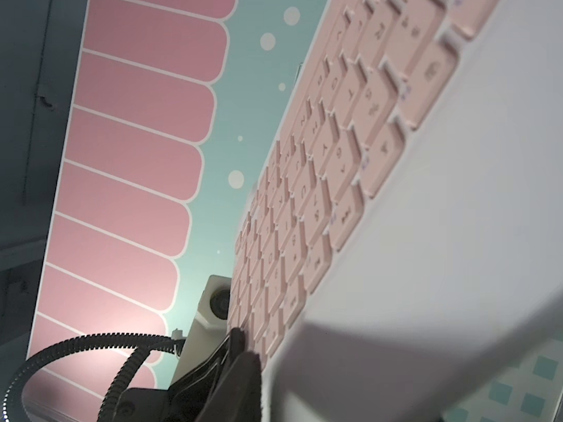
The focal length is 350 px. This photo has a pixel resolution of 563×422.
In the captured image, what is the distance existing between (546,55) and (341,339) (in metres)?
0.067

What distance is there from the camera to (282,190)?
150 millimetres

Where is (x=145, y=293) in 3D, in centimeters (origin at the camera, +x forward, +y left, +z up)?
(70.9, 25.1, -14.0)

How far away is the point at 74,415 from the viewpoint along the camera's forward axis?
30.93 inches

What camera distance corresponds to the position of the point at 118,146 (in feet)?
2.227

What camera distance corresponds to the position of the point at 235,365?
91 millimetres

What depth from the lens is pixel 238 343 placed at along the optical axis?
0.516 feet

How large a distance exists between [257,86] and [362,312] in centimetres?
57.4

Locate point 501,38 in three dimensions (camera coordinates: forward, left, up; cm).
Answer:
(4.8, -3.3, 2.4)

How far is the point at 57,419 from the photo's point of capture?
31.34 inches

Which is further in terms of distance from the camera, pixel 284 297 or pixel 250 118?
pixel 250 118

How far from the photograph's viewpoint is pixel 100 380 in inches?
29.94

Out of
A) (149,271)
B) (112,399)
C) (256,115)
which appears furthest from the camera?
(149,271)

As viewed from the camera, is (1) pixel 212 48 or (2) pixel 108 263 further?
(2) pixel 108 263

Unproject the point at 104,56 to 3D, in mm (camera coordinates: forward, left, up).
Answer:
(659, 320, 266)

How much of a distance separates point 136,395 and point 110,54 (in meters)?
0.705

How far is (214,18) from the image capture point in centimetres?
60.3

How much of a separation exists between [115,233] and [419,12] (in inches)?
28.45

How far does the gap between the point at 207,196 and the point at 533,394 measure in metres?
0.560

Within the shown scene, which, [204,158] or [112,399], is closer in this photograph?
[112,399]

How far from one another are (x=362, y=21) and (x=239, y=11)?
0.561 meters

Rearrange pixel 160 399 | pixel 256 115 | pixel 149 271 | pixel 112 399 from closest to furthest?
pixel 160 399
pixel 112 399
pixel 256 115
pixel 149 271

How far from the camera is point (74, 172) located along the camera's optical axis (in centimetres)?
70.7
